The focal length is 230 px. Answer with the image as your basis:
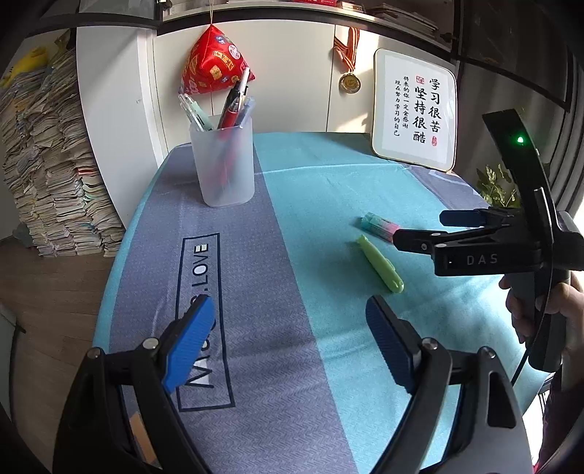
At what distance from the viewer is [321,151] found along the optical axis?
0.374m

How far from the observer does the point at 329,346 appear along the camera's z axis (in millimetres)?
142

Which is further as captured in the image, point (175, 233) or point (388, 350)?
point (175, 233)

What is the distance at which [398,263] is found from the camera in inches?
7.87

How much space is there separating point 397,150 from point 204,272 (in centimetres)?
38.4

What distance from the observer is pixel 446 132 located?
34.0 centimetres

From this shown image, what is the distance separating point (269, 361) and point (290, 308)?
44mm

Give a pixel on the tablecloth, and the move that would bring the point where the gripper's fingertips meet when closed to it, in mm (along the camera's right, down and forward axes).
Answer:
(277, 255), offset (-14, -19, 72)

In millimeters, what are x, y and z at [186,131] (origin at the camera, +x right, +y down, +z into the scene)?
(-327, -328, 572)

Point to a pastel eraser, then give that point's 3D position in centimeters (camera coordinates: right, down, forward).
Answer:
(378,226), at (8.9, -1.2, 22.2)

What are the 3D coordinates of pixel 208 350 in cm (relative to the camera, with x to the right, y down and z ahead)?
(-5.8, 7.8, 13.4)

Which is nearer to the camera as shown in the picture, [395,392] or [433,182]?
[395,392]

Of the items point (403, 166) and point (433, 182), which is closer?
point (433, 182)

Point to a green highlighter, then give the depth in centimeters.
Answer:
[380, 263], 18.7 centimeters

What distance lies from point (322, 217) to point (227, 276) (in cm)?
12.1

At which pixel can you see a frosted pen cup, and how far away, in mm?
[223, 164], 215 mm

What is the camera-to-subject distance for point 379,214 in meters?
0.254

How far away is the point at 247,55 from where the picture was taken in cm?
45.2

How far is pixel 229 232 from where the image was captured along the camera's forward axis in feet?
0.726

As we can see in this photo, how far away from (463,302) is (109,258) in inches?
48.42

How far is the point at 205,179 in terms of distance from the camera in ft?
0.740
